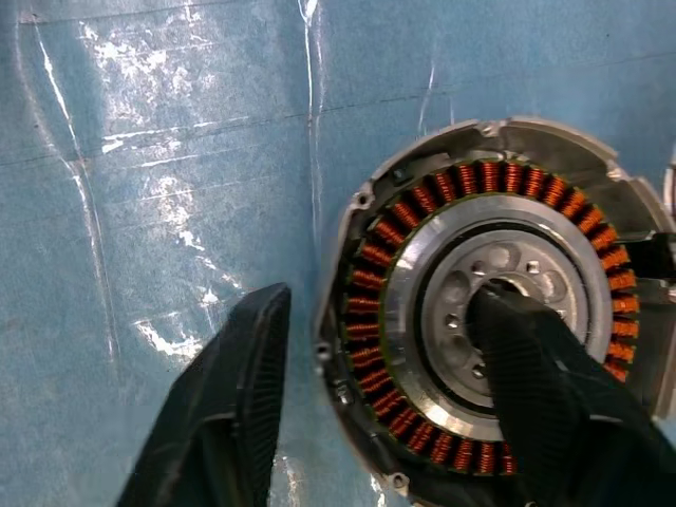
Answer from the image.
Along the camera's viewing axis, the spot at pixel (x=430, y=256) is 0.099 metres out.
Of the two, the spot at pixel (x=378, y=304) and the spot at pixel (x=544, y=71), the farther is the spot at pixel (x=544, y=71).
The segment joining the spot at pixel (x=353, y=156) and the spot at pixel (x=430, y=256) has a length of 0.044 metres.
From the lens, the spot at pixel (x=353, y=156) is about 0.127 metres away.
Depth-wise, the spot at pixel (x=71, y=349) exceeds the spot at pixel (x=204, y=394) by 0.048 metres.
The direct distance between the spot at pixel (x=378, y=304) and the spot at pixel (x=173, y=281) works out to 0.058 metres.
The spot at pixel (x=173, y=281) sits 0.117 metres from the camera.
From the spot at pixel (x=204, y=394) to the spot at pixel (x=544, y=71) it is 0.144 metres.
